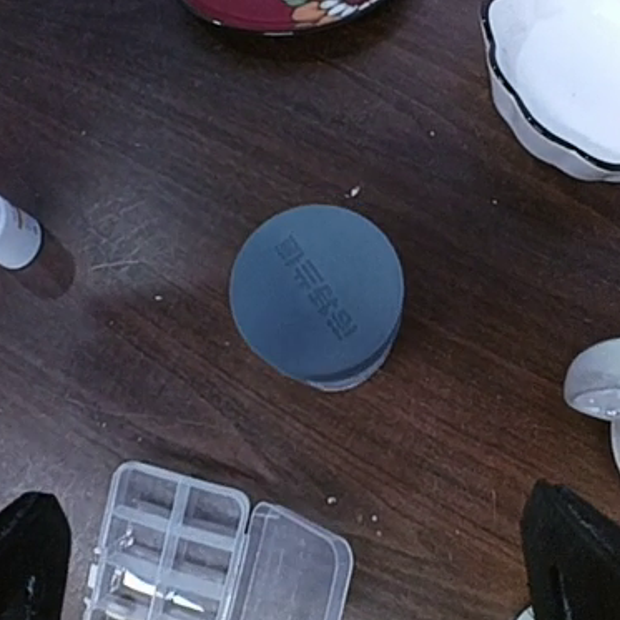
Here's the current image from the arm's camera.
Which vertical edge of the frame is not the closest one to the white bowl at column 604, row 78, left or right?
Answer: left
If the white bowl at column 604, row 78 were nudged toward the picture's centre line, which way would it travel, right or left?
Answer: left
